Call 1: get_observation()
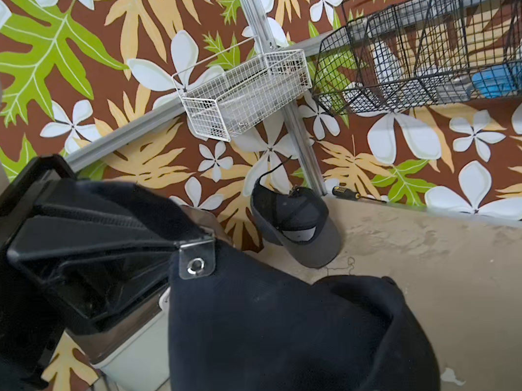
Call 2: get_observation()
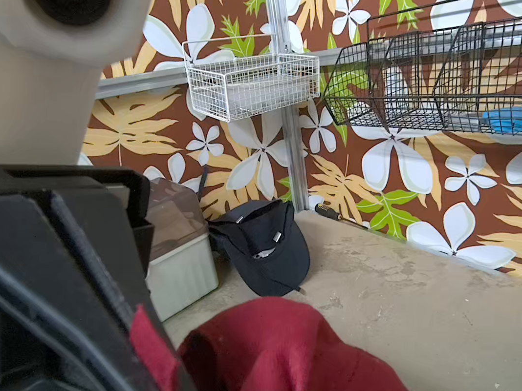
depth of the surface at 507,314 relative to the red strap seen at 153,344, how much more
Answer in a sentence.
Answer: The surface at 507,314 is 40.6 cm farther back.
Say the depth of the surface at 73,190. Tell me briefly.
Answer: 11.1 cm.
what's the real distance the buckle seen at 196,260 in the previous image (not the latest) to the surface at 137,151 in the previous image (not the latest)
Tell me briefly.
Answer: Roughly 67.5 cm.
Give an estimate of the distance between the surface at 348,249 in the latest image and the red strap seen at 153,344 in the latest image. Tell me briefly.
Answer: roughly 71.9 cm
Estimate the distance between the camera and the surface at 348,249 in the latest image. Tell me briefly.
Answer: Depth: 75.6 cm.
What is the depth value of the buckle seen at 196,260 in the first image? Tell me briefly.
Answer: Looks like 14.6 cm.
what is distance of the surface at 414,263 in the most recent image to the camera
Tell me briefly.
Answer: 65.7 cm.
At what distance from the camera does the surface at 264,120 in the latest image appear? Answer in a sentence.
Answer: The camera is 92.6 cm from the surface at 264,120 in the latest image.
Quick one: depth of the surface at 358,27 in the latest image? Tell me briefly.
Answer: Roughly 71.0 cm.
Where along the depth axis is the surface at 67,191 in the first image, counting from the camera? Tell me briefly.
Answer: Looks like 16.8 cm.
